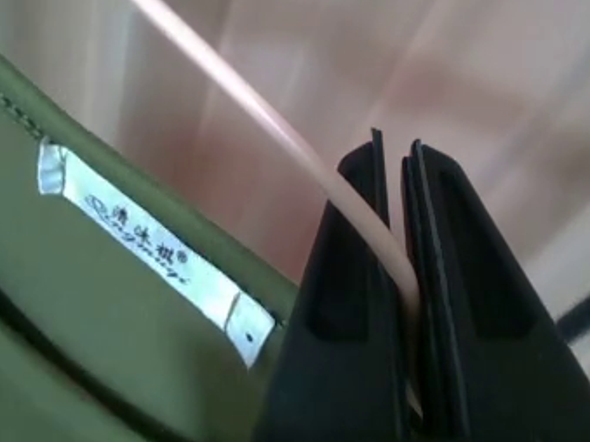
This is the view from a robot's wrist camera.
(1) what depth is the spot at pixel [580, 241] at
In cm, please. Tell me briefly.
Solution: Its depth is about 69cm.
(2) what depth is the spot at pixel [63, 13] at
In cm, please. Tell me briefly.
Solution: Its depth is about 61cm.
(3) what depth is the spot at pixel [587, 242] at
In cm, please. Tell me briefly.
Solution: Its depth is about 69cm.
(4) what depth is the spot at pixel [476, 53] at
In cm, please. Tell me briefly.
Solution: Its depth is about 53cm.
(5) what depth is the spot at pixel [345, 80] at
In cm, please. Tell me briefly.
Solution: Its depth is about 59cm.
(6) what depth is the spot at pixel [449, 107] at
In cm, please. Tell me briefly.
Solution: Its depth is about 59cm.
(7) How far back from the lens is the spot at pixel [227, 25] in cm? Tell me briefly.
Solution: Around 58cm.
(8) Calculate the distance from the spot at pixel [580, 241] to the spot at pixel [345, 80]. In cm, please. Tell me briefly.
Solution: approx 37cm
